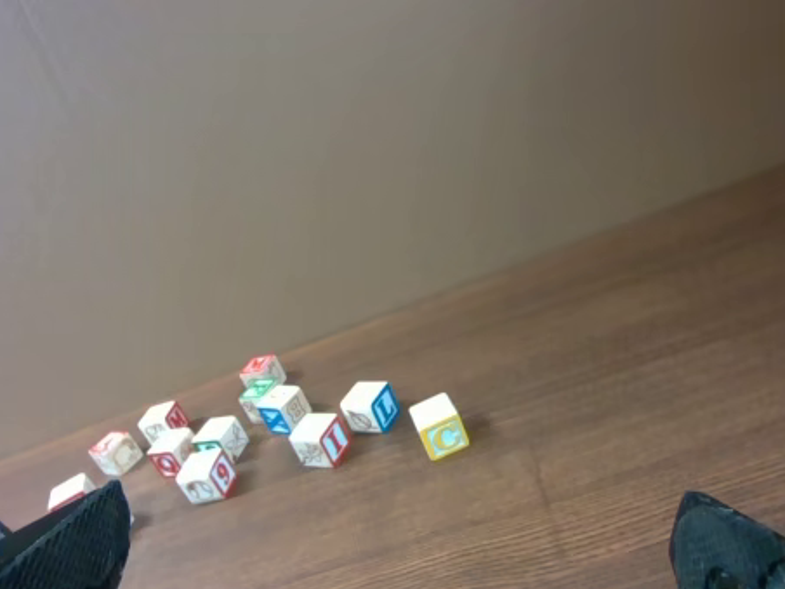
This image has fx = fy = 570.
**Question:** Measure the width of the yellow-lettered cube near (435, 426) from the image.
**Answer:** 3.1 cm

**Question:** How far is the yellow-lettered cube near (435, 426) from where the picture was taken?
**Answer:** 38.1 cm

